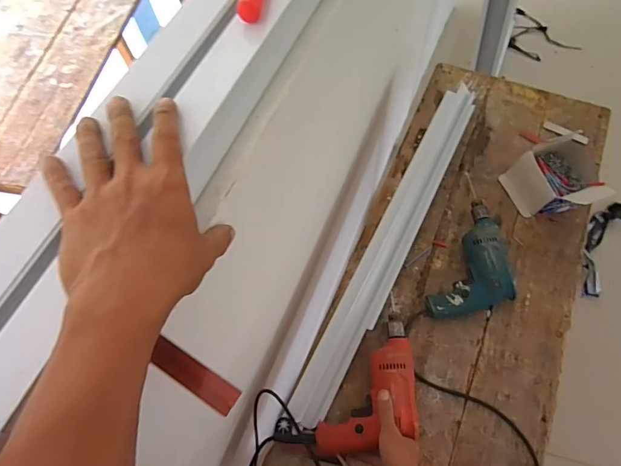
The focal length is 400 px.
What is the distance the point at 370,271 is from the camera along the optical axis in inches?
31.15

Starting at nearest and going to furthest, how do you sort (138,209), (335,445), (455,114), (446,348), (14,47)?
(138,209) → (335,445) → (446,348) → (455,114) → (14,47)

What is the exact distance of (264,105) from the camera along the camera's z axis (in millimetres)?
396

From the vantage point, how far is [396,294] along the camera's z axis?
0.80 metres

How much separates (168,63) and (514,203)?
0.77 m

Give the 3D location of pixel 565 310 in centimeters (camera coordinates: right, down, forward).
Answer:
(49.1, 14.9, 76.3)

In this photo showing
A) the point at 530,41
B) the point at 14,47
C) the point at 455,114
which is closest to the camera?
the point at 455,114

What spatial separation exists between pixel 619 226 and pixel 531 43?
3.338 feet

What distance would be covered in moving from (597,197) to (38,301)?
885mm

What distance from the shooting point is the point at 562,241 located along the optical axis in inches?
32.28

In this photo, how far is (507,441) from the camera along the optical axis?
0.68 m

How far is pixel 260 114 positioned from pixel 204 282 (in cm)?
28.7

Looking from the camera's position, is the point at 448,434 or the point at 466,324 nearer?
the point at 448,434

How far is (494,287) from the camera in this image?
74.8 cm

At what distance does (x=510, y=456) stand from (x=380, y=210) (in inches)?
19.94

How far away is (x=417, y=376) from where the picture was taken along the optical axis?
732mm

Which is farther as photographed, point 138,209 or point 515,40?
point 515,40

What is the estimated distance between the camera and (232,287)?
1.988 feet

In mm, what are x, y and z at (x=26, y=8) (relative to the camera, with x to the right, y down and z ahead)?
(-890, -704, 1277)

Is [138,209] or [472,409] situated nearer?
[138,209]

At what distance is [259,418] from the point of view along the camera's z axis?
895 mm

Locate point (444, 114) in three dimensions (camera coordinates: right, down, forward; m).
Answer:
(0.320, -0.282, 0.952)

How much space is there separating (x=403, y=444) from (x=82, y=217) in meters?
0.54
